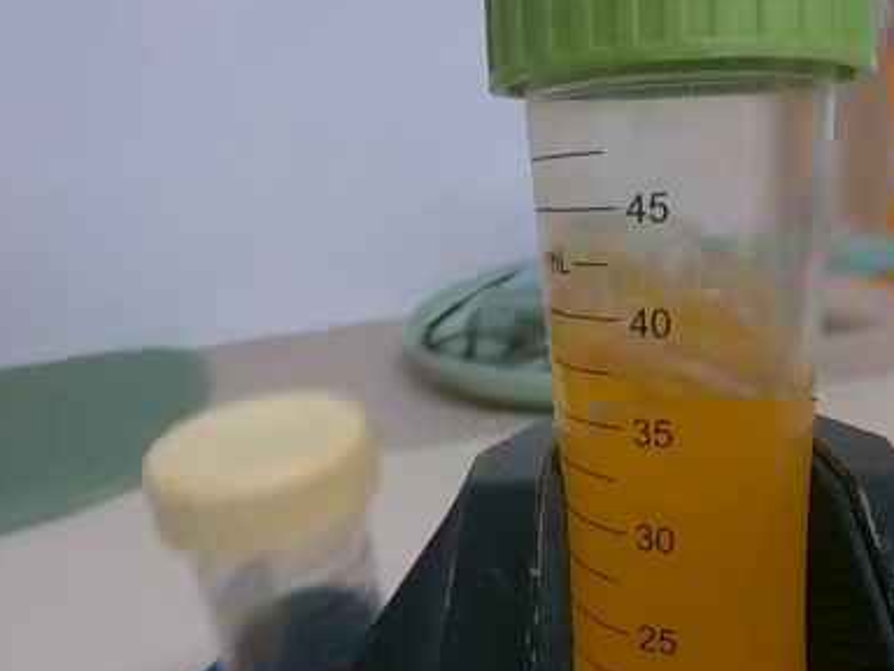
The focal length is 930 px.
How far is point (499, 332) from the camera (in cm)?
45.6
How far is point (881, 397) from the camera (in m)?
0.410
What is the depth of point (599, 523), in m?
0.085
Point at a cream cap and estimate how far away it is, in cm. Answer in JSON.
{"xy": [254, 478], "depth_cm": 14.0}
